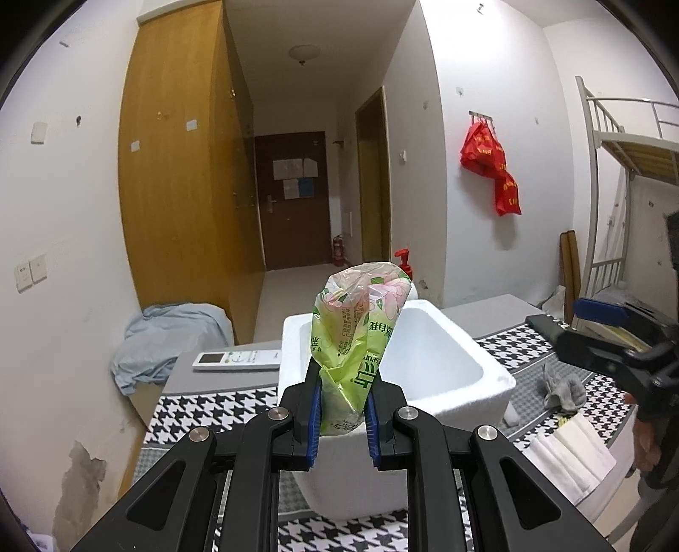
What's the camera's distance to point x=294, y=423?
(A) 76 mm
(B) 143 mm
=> (A) 76 mm
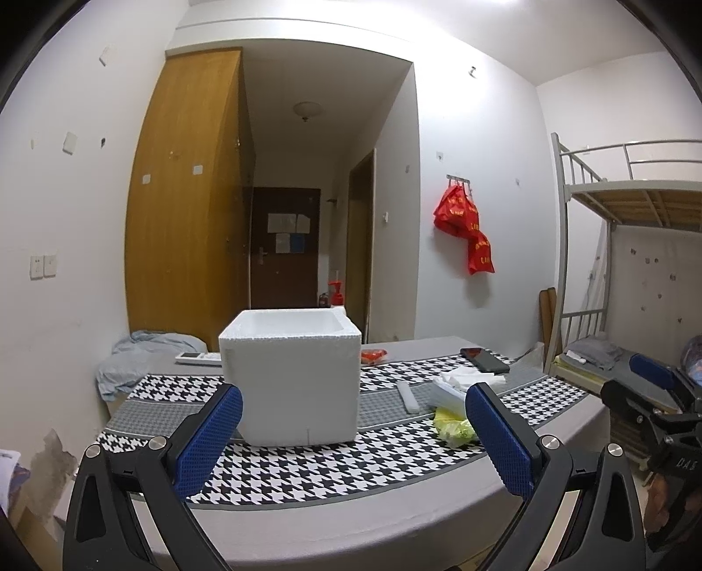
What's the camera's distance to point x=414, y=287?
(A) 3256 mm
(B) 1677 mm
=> (B) 1677 mm
